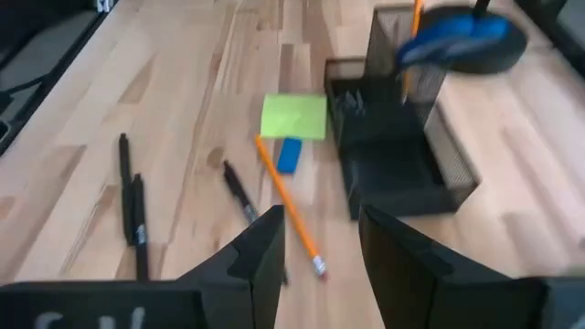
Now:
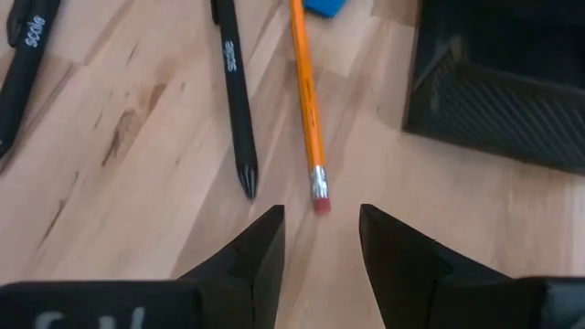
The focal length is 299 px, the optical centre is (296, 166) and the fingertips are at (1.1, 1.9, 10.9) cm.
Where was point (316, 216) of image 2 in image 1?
[323, 285]
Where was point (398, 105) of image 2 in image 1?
[344, 207]
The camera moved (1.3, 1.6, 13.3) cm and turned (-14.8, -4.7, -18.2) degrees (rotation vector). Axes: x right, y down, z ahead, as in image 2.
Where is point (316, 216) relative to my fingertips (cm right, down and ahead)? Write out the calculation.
In image 1: (323, 285)
Lens distortion: small
Without the rotation = (323, 285) rotated by (14.8, 4.7, 18.2) degrees = (320, 210)
Disparity in y = 210 − 216 = -6 px, too small to triangulate
Estimated depth ≈ 13.5 cm
Right of the camera = (x − centre x) × depth ÷ focal length = (316 − 296) × 13.5 ÷ 299 = 0.9 cm
Down from the camera = (y − centre y) × depth ÷ focal length = (216 − 166) × 13.5 ÷ 299 = 2.3 cm
Offset = (right, down, depth) − fingertips = (0.9, 2.3, 13.5) − (1.1, 1.9, 10.9) = (-0.2, 0.4, 2.6) cm
Between the fingers? no
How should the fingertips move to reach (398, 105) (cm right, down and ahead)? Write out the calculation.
In image 1: (344, 207)
Lens distortion: small
Without the rotation = (344, 207) rotated by (14.8, 4.7, 18.2) degrees = (366, 148)
Disparity in y = 148 − 105 = 43 px
Pixels from centre = 148 − 166 = -18 px
Depth = (focal length × move down − pixels from centre × move ahead) ÷ disparity = (299 × 1.6 − (-18) × 13.3) ÷ 43 = (478.4 − (-239.4)) ÷ 43 = 717.8 ÷ 43 = 16.7 cm
Right of the camera = (x − centre x) × depth ÷ focal length = (398 − 296) × 16.7 ÷ 299 = 5.7 cm
Down from the camera = (y − centre y) × depth ÷ focal length = (105 − 166) × 16.7 ÷ 299 = -3.4 cm
Offset = (right, down, depth) − fingertips = (5.7, -3.4, 16.7) − (1.1, 1.9, 10.9) = (4.6, -5.3, 5.8) cm
Between the fingers? no
